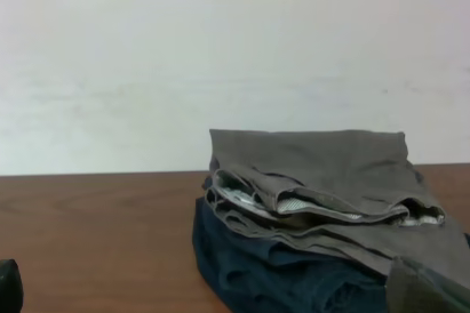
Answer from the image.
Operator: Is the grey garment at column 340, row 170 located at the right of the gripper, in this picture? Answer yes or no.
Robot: Yes.
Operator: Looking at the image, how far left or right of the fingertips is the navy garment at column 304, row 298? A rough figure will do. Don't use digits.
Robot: Right eighty-five millimetres.
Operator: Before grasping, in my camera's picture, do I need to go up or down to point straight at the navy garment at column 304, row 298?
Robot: Down.
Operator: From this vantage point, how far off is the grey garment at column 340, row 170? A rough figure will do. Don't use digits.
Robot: Four hundred thirty-nine millimetres.
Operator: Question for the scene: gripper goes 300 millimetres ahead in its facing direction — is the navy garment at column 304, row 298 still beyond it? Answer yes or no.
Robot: No.
